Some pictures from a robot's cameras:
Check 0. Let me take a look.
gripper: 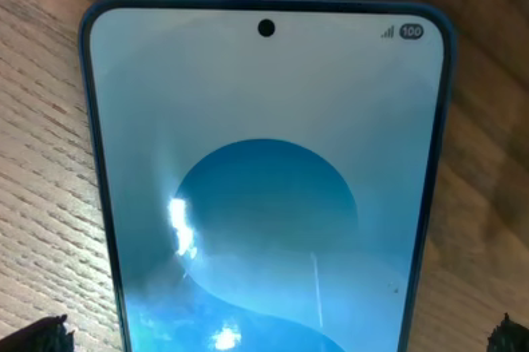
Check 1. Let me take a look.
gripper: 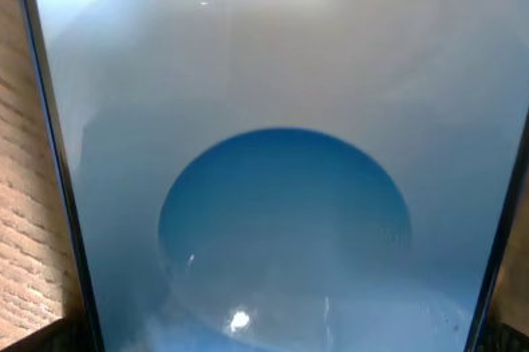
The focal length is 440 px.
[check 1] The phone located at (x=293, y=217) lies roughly 1.5 inches from the fingertips.
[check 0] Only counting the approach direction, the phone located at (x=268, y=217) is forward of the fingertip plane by 0.7 inches.
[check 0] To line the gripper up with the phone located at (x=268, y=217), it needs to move 0.1 inches to the left.
